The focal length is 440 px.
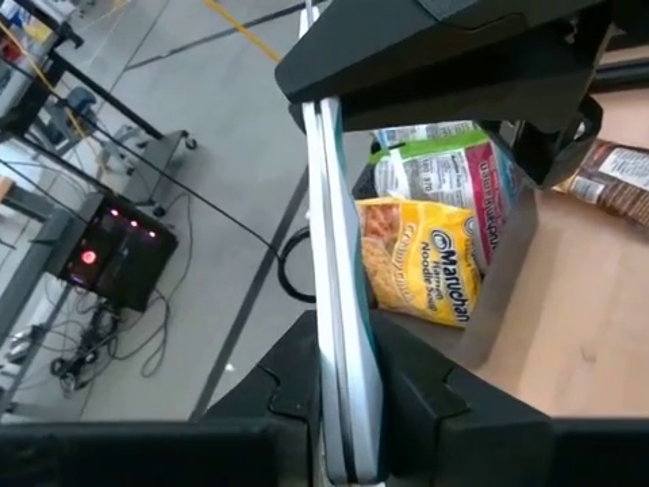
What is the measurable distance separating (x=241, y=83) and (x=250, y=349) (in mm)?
1930

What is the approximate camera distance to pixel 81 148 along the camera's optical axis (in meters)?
3.072

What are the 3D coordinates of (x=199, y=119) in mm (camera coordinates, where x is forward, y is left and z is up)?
(3046, 886, 873)

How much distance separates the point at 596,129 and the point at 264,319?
1.690 m

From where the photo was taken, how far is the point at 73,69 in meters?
2.391

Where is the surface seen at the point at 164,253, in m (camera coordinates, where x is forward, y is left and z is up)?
(2.413, 0.904, -0.057)

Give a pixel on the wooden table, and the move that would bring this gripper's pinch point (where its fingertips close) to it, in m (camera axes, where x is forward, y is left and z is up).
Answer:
(564, 337), offset (0.259, -0.193, -0.057)

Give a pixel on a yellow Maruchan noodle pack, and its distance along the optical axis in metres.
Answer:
(422, 257), 0.376 metres

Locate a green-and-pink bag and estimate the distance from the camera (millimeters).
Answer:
[454, 161], 358 millimeters

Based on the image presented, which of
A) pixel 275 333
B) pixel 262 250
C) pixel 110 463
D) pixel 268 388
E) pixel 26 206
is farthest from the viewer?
pixel 26 206

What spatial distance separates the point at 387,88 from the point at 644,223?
0.349m

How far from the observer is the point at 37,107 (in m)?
2.270

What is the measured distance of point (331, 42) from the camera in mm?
103

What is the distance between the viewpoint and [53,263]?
2.125m

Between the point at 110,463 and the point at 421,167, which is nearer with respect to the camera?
the point at 110,463

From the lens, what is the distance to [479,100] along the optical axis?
0.118 metres

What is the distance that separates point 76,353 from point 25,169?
3.798ft

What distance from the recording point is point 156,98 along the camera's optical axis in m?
3.706

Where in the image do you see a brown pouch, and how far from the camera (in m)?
(644,176), 0.375 m

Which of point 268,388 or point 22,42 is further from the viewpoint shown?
point 22,42

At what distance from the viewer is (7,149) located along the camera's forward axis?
8.095ft
